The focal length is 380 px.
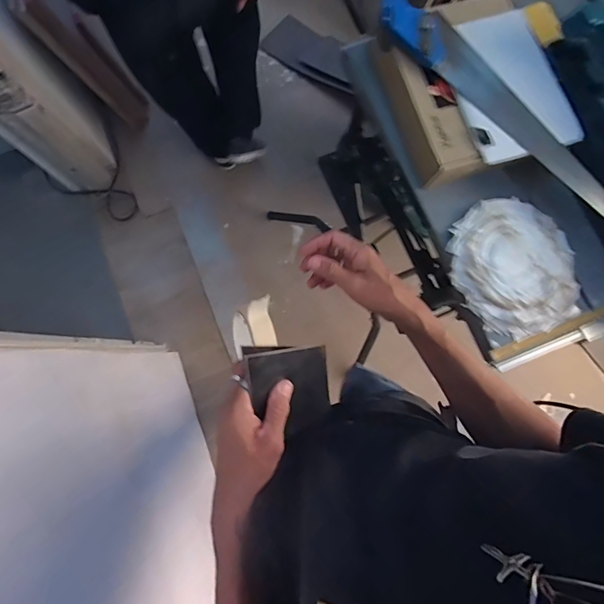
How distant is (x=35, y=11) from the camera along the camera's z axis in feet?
3.16

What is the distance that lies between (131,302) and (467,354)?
1.32 meters

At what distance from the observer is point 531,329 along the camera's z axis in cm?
60.2

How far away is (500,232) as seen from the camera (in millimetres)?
599

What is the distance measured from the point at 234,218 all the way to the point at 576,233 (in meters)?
1.16

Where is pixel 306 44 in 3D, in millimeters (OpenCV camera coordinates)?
(15, -1144, 1622)

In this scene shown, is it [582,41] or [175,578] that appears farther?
[175,578]

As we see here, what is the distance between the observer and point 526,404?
1.458 ft

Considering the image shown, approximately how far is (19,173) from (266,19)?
1224 millimetres

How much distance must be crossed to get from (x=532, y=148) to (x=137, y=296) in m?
1.35

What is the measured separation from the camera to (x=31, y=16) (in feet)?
3.15

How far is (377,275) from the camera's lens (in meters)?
0.45

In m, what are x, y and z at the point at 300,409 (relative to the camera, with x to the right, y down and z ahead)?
(-0.003, 0.118, 0.441)

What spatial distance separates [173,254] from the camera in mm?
1492

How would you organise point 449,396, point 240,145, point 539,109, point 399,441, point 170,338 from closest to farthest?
1. point 399,441
2. point 449,396
3. point 539,109
4. point 240,145
5. point 170,338

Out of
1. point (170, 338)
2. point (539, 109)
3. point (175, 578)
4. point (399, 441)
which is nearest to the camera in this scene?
point (399, 441)

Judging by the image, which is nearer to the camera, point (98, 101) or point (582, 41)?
point (582, 41)

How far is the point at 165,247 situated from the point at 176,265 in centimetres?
8.9

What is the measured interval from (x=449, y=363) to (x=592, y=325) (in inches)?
13.00

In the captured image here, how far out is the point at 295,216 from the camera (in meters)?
1.44

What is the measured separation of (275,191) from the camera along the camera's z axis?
1474mm

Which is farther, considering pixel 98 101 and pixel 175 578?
pixel 98 101

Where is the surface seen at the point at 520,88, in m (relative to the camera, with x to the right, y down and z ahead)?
(0.325, -0.321, 0.567)
